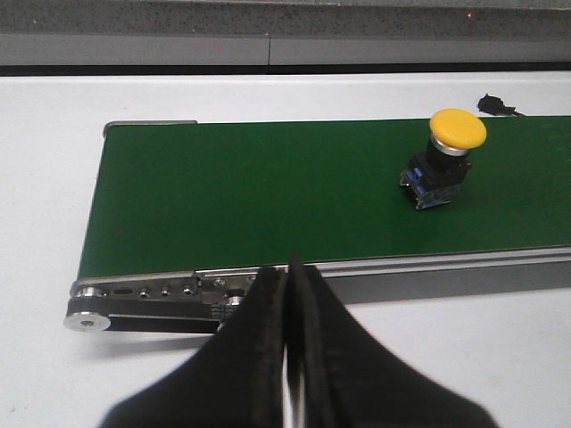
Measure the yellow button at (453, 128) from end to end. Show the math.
Real size: about 3.6 cm
Opposite edges: (431, 128), (485, 128)
Size in the image = 485 - 431 = 54 px
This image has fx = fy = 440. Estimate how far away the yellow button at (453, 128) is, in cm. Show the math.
Depth = focal length * real size / size in the image = 440 * 3.6 / 54 = 29.3 cm
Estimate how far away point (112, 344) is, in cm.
32.8
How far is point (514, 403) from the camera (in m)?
0.324
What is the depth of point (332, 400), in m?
0.063
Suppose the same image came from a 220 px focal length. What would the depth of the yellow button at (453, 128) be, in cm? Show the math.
Depth = focal length * real size / size in the image = 220 * 3.6 / 54 = 14.7 cm
